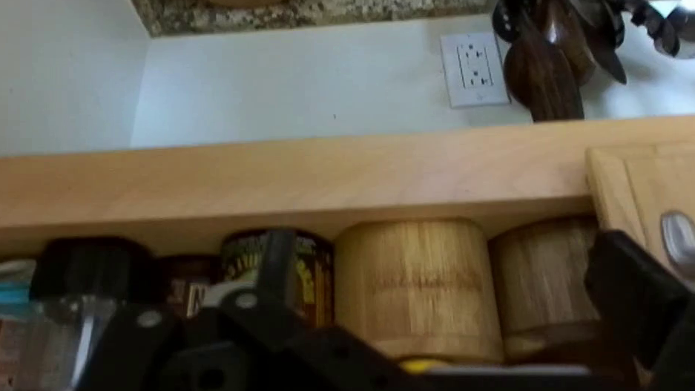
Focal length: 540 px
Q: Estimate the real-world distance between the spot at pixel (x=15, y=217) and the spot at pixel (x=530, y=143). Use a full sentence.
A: Measured in 3D, the distance from the spot at pixel (x=15, y=217) to the spot at pixel (x=530, y=143) is 25.4 centimetres.
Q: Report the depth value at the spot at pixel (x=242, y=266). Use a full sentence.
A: The z-distance from the camera to the spot at pixel (x=242, y=266) is 27.3 centimetres.
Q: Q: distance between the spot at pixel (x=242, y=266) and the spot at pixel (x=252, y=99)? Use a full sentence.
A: Measured in 3D, the distance from the spot at pixel (x=242, y=266) to the spot at pixel (x=252, y=99) is 45.1 centimetres.
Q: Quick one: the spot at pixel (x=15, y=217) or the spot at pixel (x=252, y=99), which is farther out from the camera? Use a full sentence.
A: Looking at the spot at pixel (x=252, y=99) and the spot at pixel (x=15, y=217), the one further back is the spot at pixel (x=252, y=99).
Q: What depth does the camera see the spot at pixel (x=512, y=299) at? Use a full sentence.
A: The distance between the lens and the spot at pixel (x=512, y=299) is 28.4 centimetres.
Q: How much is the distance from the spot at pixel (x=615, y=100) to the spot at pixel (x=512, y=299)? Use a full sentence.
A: The direct distance between the spot at pixel (x=615, y=100) and the spot at pixel (x=512, y=299) works out to 44.8 centimetres.
